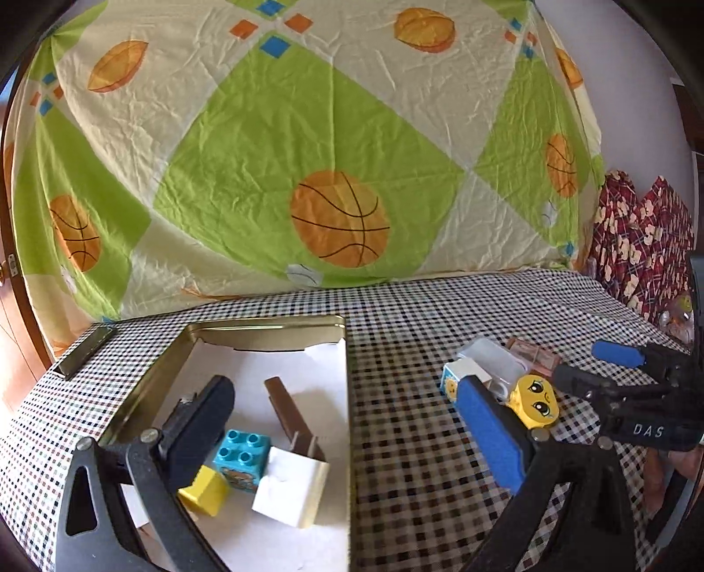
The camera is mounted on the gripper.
Point (563,409) and point (423,106): which of them is farther from the lens?
(A) point (563,409)
(B) point (423,106)
Answer:
(B) point (423,106)
Would you say point (216,328) or point (240,207) is farther from the camera?
(A) point (216,328)
(B) point (240,207)
Answer:
(B) point (240,207)
What distance is point (284,111) from the camera at?
(A) 14.3 cm
(B) 9.6 cm
(C) 21.3 cm
(D) 31.7 cm
Answer:
(D) 31.7 cm
What's the camera's distance to point (467,361)?
(A) 12.5 cm
(B) 43.9 cm
(C) 82.2 cm
(D) 23.5 cm
Answer:
(D) 23.5 cm
Quick check: how far is point (467,361) from point (216,328)?
(A) 40.5 cm
(B) 28.6 cm
(C) 20.2 cm
Answer:
(B) 28.6 cm
Say whether point (293,237) is located less than 20 cm from the camera that shot this.
(A) Yes
(B) No
Answer:
(B) No
